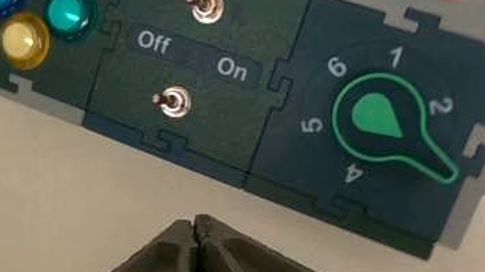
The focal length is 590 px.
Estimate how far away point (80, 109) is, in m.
0.347
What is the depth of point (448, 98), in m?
0.285
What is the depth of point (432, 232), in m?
0.292
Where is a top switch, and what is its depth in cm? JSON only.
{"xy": [206, 10], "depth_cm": 31.7}
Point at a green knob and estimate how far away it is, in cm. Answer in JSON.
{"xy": [392, 122], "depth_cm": 27.4}
